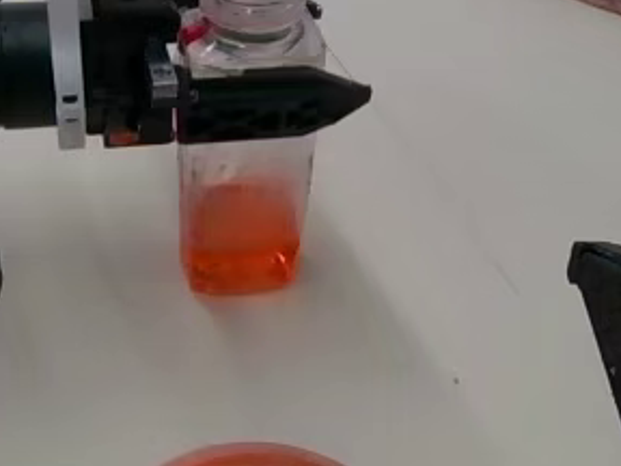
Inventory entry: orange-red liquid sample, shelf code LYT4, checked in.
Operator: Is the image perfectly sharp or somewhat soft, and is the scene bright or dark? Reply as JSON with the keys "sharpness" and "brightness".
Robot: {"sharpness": "somewhat soft", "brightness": "bright"}
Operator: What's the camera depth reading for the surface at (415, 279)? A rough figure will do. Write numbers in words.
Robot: forty-one centimetres
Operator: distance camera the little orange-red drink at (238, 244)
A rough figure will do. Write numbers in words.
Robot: thirty-seven centimetres
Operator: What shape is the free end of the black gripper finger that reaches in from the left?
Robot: Tapered to a point
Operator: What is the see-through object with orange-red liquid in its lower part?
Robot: It is a clear bottle.
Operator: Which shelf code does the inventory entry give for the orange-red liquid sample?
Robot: The shelf code given is LYT4.
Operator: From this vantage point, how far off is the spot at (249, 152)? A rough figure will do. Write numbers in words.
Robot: thirty-three centimetres
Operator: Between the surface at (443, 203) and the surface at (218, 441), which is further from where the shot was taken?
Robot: the surface at (443, 203)
